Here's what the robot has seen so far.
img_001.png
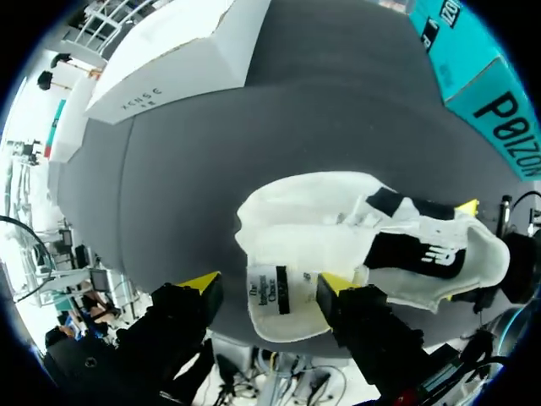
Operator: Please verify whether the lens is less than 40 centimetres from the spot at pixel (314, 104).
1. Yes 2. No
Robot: 1
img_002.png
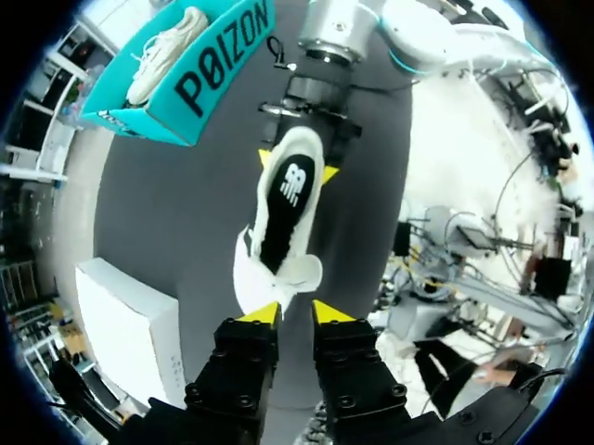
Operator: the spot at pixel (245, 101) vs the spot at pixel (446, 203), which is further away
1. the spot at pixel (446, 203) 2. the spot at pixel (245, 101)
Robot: 1
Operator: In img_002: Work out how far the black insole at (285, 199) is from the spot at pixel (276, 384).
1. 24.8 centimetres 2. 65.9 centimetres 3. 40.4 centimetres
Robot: 3
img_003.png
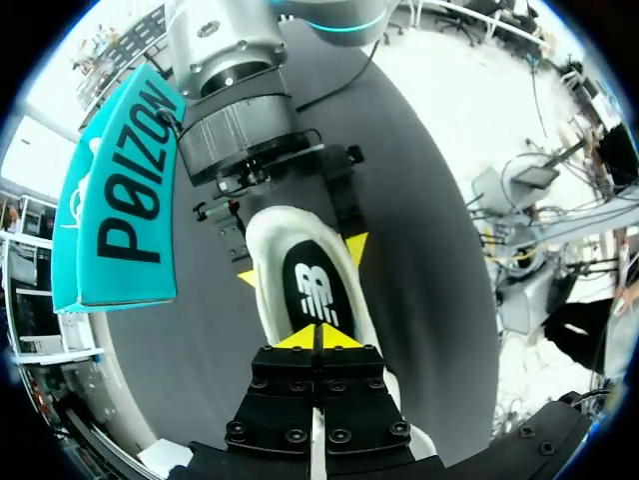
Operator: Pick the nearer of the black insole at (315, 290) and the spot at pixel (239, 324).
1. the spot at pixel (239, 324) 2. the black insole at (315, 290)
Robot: 2
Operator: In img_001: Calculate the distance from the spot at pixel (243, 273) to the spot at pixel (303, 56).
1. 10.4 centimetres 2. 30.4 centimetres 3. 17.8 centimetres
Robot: 2
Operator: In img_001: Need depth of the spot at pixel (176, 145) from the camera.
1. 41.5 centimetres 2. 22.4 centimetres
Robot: 2
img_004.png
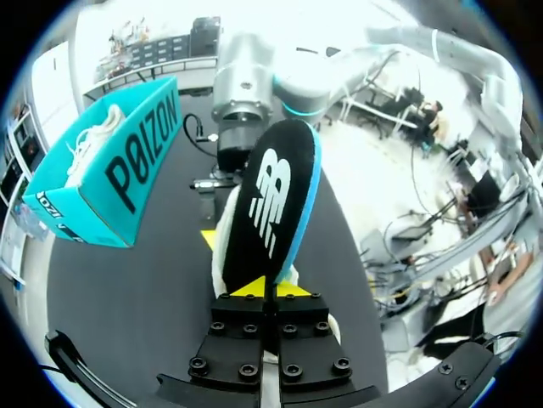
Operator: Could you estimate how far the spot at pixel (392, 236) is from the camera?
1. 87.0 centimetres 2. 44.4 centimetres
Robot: 1
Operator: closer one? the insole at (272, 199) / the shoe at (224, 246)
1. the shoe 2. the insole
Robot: 2
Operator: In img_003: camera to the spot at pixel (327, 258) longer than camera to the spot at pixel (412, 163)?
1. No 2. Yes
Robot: 1
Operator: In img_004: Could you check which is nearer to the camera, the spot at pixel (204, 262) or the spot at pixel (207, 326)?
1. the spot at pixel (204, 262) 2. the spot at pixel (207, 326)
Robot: 2
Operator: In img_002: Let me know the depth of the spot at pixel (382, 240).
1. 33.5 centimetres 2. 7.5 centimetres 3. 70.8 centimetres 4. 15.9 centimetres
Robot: 1
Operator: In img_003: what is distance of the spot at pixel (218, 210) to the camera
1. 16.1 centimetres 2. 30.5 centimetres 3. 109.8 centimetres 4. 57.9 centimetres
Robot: 1
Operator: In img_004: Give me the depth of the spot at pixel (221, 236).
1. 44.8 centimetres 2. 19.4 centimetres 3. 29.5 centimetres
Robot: 2
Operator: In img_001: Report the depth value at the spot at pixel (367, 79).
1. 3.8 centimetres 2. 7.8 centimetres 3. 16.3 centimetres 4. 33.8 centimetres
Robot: 3
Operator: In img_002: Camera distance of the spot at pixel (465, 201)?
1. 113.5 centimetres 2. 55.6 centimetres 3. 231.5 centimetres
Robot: 1
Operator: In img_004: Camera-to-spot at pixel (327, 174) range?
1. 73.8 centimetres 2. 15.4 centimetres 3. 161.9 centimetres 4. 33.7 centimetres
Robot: 3
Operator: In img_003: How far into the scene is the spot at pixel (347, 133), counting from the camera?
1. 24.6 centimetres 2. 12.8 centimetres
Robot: 1
